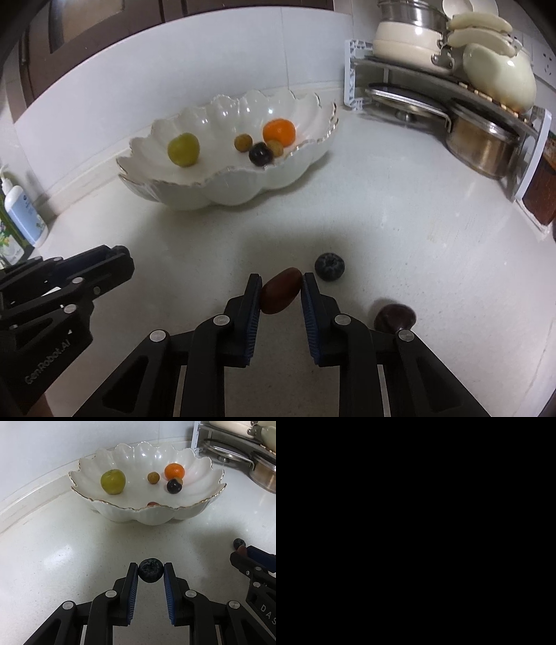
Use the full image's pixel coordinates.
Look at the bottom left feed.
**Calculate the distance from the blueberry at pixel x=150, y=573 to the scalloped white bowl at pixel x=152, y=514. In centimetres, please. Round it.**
That's roughly 7 cm.

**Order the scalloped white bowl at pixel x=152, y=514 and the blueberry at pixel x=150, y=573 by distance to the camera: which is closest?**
The blueberry, I think.

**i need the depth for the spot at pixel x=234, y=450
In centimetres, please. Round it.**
Approximately 40 cm.

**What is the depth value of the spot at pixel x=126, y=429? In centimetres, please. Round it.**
Somewhere near 31 cm.

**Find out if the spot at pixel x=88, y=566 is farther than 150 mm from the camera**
Yes.

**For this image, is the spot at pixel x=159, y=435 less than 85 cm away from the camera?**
Yes.

